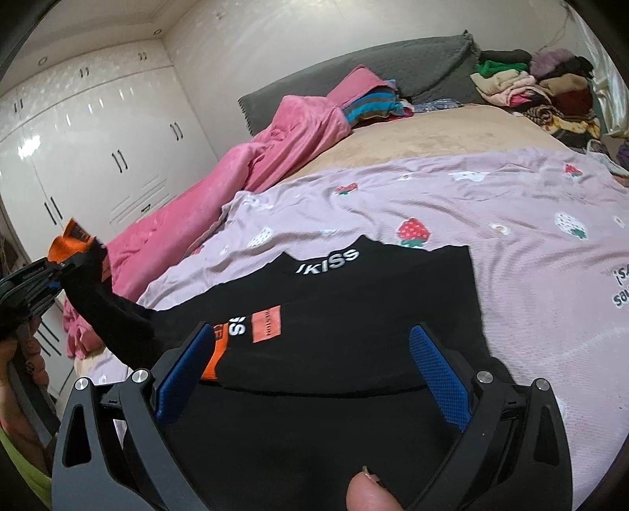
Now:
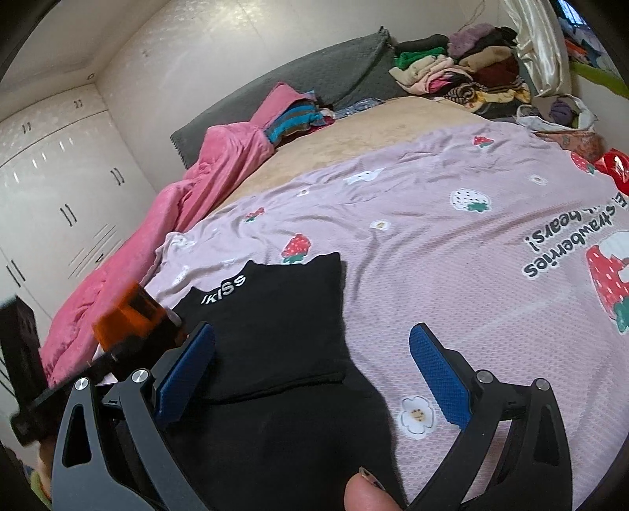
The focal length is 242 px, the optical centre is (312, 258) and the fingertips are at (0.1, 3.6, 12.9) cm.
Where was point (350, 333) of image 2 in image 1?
[489, 330]
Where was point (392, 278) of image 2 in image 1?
[520, 282]
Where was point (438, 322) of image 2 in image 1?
[560, 330]
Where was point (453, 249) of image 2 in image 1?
[565, 267]
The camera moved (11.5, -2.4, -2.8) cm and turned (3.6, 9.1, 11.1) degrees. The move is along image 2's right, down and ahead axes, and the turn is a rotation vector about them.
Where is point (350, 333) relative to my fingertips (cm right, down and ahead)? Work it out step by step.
In image 1: (489, 330)
Lens distortion: too large to triangulate
Estimated depth ≈ 23.0 cm
Right of the camera ≈ 3.8 cm
Down from the camera ≈ 7.5 cm
Offset = (right, down, depth) − fingertips = (3.8, 7.5, 23.0) − (0.1, 3.6, 12.9) = (3.7, 3.9, 10.1) cm
Between the fingers? no
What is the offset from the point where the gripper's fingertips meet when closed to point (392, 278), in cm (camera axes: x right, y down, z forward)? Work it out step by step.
In image 1: (520, 282)
Lens distortion: too large to triangulate
Estimated depth ≈ 26.1 cm
Right of the camera ≈ 9.1 cm
Down from the camera ≈ 2.2 cm
Offset = (right, down, depth) − fingertips = (9.1, 2.2, 26.1) − (0.1, 3.6, 12.9) = (9.0, -1.4, 13.2) cm
Between the fingers? no
